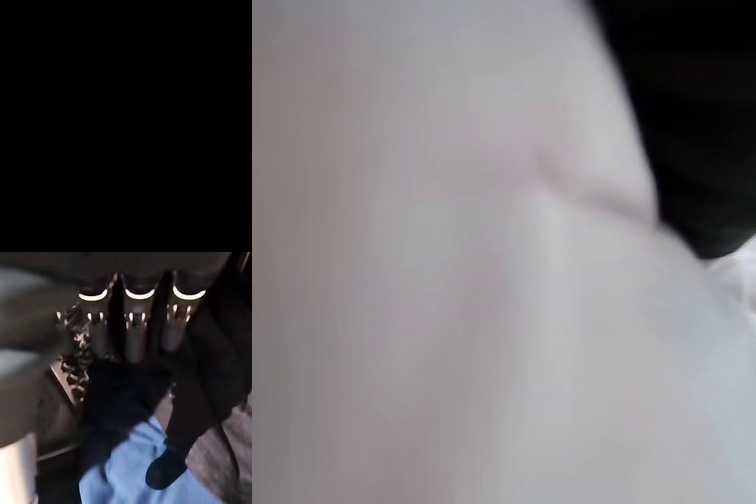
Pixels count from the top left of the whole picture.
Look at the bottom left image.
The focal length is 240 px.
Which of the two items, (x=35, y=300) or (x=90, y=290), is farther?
(x=90, y=290)

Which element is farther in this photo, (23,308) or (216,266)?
(216,266)

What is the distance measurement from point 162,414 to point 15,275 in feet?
0.399

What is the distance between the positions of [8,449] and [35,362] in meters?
0.031

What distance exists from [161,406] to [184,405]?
0.014 meters

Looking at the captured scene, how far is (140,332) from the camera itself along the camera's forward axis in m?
0.124

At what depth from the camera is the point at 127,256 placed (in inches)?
2.68

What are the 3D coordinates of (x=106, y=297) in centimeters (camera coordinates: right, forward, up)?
(-0.8, 10.7, 3.3)

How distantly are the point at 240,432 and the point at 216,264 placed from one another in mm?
101

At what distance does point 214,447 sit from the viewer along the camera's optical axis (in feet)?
0.478

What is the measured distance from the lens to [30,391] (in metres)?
0.067

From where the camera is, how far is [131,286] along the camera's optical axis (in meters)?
0.096

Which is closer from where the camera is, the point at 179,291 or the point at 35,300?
the point at 35,300

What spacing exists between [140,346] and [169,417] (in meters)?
0.050

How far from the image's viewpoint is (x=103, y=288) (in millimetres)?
101

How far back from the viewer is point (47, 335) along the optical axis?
0.066 metres

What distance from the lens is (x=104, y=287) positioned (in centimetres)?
10.1

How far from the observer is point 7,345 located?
5.8 cm

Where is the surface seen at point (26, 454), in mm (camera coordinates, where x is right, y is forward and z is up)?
(-34, 79, -26)

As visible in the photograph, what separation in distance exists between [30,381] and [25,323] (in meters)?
0.016

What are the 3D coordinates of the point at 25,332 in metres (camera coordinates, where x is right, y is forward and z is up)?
(-0.024, 0.059, 0.011)
